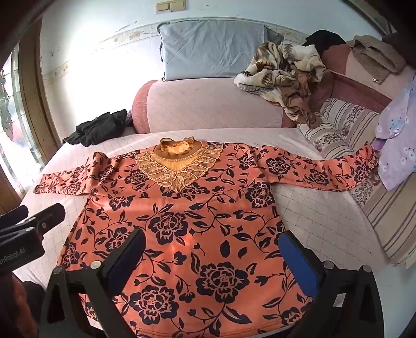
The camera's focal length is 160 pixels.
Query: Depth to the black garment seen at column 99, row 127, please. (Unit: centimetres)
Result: about 58.9 centimetres
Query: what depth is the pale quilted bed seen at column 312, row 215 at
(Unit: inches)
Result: about 12.7 inches
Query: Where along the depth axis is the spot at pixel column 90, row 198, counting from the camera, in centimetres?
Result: about 33.9 centimetres
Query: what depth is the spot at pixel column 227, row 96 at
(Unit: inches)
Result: about 25.9 inches
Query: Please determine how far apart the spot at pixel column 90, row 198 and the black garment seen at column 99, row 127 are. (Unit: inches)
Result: about 17.4 inches
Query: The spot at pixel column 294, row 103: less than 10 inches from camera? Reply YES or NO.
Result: NO
